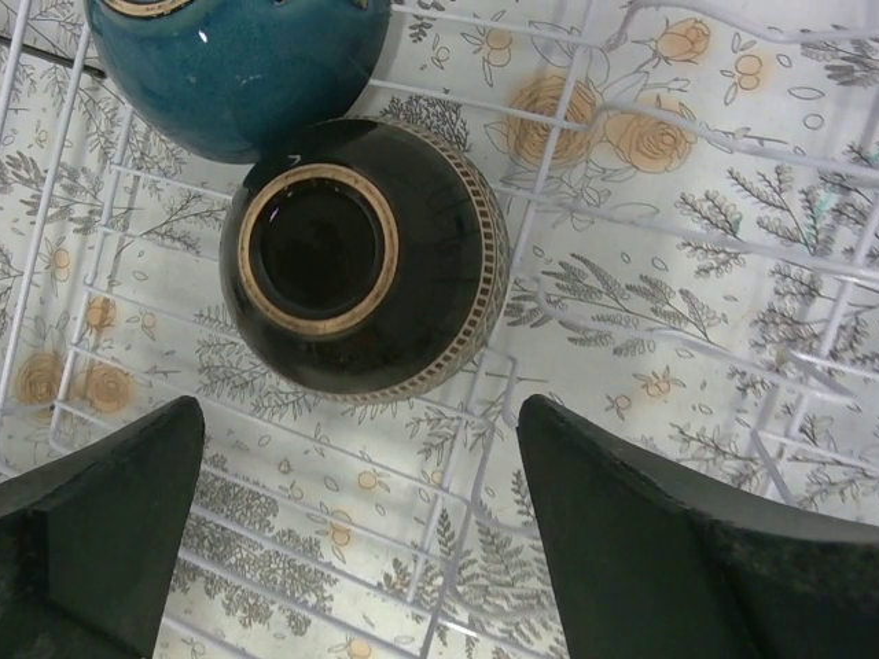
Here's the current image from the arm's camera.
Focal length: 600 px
The lateral correction needed for the rack located at (812, 376) is to the right.
The axial distance from the jaws to the rack located at (812, 376) is 5cm.
Measured left/right from the fingertips, the teal bowl located at (234, 72) sits 4cm to the left.
The distance from the camera to the teal bowl located at (234, 72) is 20cm.
